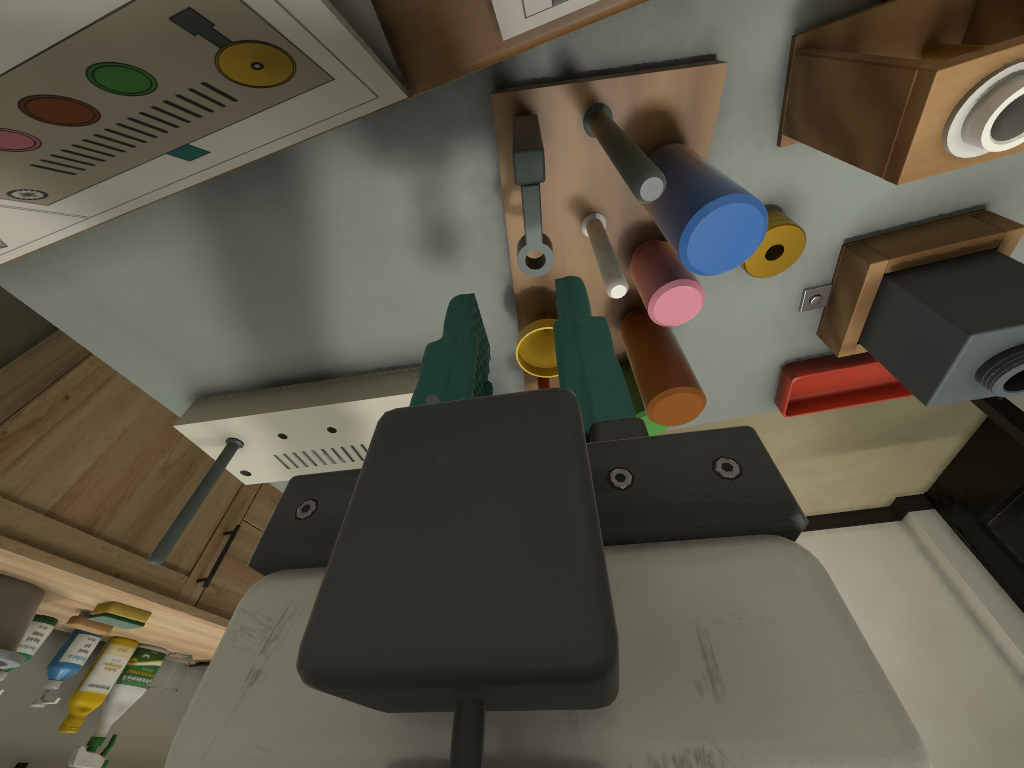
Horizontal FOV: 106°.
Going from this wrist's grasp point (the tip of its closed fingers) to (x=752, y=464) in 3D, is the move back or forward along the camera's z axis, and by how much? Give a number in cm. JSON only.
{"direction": "back", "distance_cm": 9.1}

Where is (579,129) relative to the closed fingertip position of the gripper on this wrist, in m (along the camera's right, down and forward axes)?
(0.040, -0.136, 0.091)

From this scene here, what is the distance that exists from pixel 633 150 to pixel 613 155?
17 mm

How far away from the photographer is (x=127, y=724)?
1.182 metres

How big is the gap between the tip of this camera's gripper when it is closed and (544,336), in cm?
18.2

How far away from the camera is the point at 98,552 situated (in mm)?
840

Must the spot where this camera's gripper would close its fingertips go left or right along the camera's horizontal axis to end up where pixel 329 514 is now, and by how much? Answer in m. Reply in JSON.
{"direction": "left", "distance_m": 0.039}

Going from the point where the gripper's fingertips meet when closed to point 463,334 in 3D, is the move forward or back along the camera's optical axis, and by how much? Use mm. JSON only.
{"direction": "back", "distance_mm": 27}

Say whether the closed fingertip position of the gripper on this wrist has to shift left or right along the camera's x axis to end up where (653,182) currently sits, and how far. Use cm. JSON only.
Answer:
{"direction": "right", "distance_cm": 4.9}

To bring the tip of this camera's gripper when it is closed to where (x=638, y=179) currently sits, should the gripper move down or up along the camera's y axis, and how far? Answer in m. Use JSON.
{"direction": "up", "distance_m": 0.049}

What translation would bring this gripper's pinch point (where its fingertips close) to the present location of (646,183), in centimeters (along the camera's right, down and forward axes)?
(4.7, -4.7, -1.3)

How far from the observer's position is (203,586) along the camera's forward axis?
3.250 feet

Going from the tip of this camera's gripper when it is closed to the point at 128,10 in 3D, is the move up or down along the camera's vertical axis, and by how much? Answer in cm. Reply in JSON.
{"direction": "up", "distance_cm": 5.8}

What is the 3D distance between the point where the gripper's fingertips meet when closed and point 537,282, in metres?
0.177

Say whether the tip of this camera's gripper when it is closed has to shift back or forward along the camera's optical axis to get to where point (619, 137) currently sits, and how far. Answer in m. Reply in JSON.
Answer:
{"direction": "forward", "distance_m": 0.026}

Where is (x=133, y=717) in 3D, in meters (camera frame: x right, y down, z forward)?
(-1.183, 1.042, 1.199)

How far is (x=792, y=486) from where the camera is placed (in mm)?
2032

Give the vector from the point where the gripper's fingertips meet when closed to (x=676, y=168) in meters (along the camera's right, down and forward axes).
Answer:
(0.087, -0.091, 0.055)

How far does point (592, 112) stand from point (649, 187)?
0.130 m
